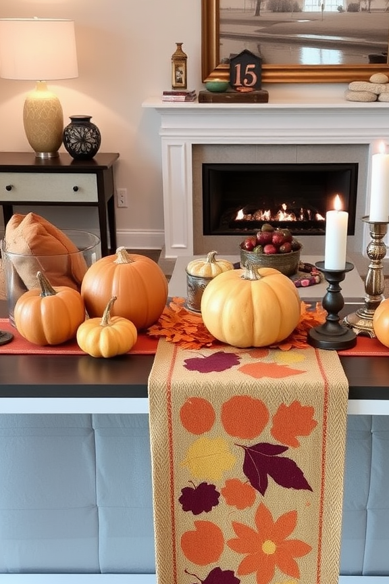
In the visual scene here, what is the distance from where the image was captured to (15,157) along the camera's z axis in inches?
194

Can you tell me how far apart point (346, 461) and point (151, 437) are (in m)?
0.52

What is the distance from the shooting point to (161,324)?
67.2 inches

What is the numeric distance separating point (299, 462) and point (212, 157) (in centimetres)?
368

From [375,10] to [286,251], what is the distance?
240cm

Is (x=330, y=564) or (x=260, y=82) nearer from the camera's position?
(x=330, y=564)

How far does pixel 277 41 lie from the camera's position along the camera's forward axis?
4979 mm

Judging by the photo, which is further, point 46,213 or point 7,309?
point 46,213

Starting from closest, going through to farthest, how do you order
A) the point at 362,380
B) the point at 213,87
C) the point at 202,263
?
the point at 362,380 < the point at 202,263 < the point at 213,87

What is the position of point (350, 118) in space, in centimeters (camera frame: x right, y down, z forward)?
(94, -104, 480)

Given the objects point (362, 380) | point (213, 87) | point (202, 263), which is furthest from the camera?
point (213, 87)

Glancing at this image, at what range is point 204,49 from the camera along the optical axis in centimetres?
498

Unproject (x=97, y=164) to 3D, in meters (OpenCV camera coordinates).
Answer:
(-0.56, -0.73, 4.68)

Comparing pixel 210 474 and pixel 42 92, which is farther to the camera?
pixel 42 92

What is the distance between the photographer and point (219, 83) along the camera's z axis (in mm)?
4820

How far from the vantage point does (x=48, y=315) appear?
61.5 inches

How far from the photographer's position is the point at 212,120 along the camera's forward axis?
4838 millimetres

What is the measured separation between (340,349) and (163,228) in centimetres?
381

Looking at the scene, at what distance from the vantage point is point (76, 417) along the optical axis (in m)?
1.76

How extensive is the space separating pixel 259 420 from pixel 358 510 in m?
0.50

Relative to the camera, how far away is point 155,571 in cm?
177

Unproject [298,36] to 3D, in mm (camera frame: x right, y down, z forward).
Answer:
(642, -1573, 4974)

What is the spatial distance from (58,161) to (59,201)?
244 millimetres
